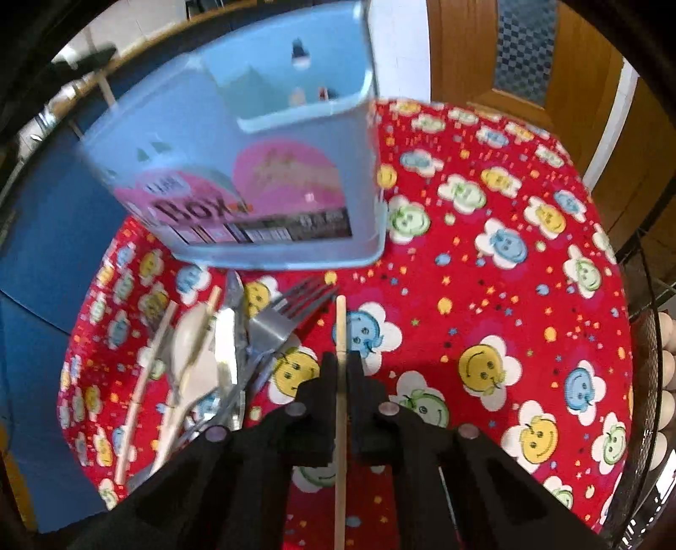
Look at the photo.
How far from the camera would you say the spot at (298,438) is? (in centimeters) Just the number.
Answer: 7.0
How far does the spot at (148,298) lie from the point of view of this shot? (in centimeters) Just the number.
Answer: 19.1
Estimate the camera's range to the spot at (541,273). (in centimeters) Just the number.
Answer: 13.7
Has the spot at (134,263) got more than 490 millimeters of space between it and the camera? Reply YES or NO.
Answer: NO
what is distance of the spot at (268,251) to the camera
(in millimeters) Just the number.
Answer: 159
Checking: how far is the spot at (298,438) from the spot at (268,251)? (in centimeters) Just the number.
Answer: 11.8
